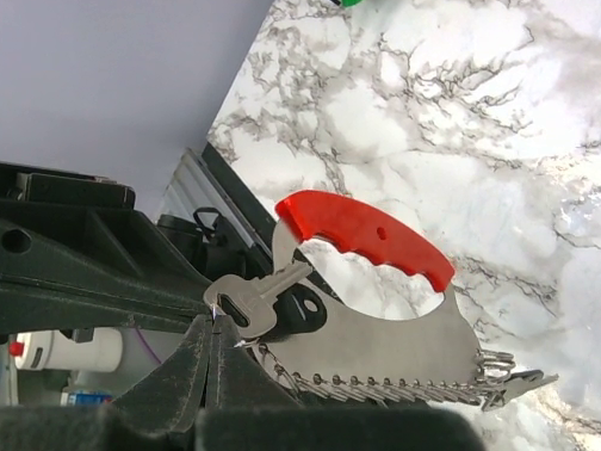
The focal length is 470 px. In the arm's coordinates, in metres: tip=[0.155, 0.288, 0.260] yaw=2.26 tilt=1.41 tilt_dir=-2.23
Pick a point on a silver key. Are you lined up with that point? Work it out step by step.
Silver key: pixel (251, 297)
Where the gripper would land if lowered vertically: (549, 392)
Error right in the picture ≈ -0.009 m
Error up in the picture ≈ 0.017 m
Picture right, in the arm's axes = (cos(yaw), sin(yaw)) = (cos(2.26), sin(2.26)) = (-0.636, 0.772)
Picture up, in the arm's axes = (-sin(yaw), cos(yaw)) = (-0.772, -0.636)
Move = error right × picture right + error up × picture up = -0.009 × (-0.636, 0.772) + 0.017 × (-0.772, -0.636) = (-0.007, -0.018) m
Target = tip + move = (0.155, 0.288) + (-0.007, -0.018) = (0.148, 0.270) m
Distance to move = √((-0.007)² + (-0.018)²) = 0.019 m
Lined up (within 0.02 m)? 0.019 < 0.02, so yes
